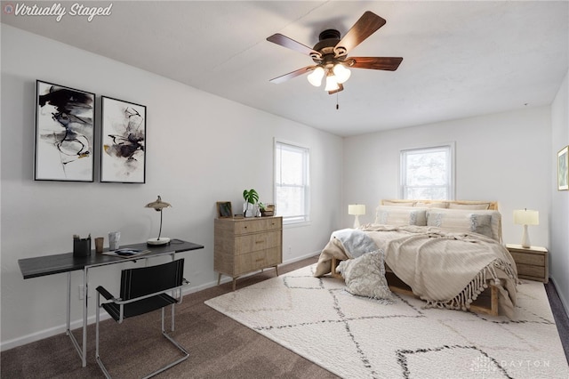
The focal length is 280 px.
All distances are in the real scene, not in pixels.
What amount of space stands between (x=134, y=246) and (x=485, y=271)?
361 cm

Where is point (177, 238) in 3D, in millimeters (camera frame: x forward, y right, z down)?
(3430, -1312, 604)

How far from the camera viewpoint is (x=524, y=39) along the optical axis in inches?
97.3

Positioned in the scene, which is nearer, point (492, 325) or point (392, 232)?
point (492, 325)

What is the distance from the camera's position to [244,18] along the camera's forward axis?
2217mm

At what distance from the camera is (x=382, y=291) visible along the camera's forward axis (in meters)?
3.32

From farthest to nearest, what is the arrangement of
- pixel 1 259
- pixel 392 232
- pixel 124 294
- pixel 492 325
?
pixel 392 232
pixel 492 325
pixel 1 259
pixel 124 294

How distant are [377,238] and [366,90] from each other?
198 centimetres

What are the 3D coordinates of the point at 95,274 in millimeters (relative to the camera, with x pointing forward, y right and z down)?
(2799, -1888, 848)

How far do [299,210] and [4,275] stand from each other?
163 inches

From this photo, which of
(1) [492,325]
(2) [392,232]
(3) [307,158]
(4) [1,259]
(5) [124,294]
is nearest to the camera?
(5) [124,294]

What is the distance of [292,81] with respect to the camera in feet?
11.3

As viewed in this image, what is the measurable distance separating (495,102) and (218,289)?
484cm

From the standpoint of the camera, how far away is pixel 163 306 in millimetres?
2131

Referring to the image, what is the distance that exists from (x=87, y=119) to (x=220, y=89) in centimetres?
161

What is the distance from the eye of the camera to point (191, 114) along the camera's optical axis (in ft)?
12.0

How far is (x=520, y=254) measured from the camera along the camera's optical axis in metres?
4.14

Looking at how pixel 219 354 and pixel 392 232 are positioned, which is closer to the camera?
pixel 219 354

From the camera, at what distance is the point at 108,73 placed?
9.52 feet

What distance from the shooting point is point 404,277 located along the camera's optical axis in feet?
11.0

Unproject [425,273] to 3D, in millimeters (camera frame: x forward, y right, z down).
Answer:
(3203, 1611, 961)

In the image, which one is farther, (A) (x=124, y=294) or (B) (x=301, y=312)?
(B) (x=301, y=312)

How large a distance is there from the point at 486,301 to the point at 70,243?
4.37 metres
